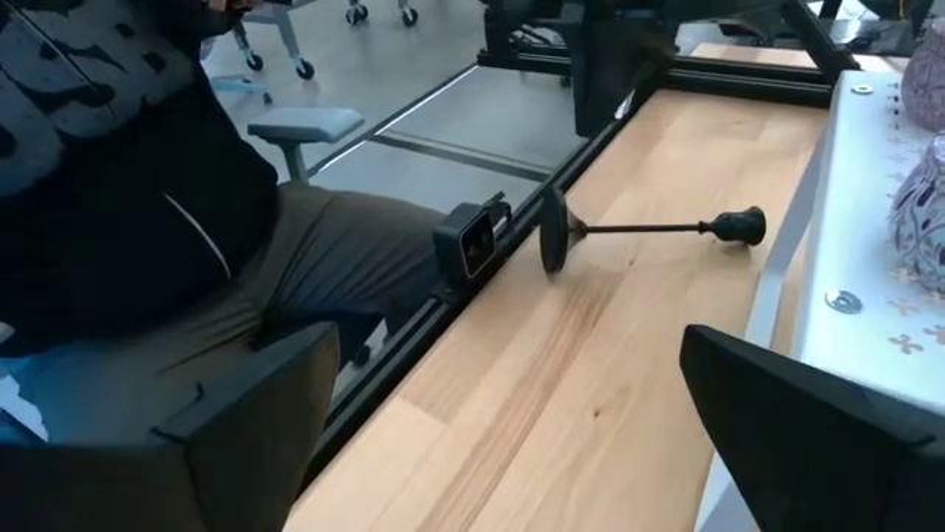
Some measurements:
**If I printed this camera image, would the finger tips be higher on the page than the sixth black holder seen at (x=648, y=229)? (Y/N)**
N.

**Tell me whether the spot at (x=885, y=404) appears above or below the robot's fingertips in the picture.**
In the picture, the spot at (x=885, y=404) is below the robot's fingertips.

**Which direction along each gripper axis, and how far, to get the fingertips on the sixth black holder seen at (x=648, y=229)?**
It's 13.8cm right, 5.9cm down and 28.9cm forward.

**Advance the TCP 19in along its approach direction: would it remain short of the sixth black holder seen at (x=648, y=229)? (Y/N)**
N

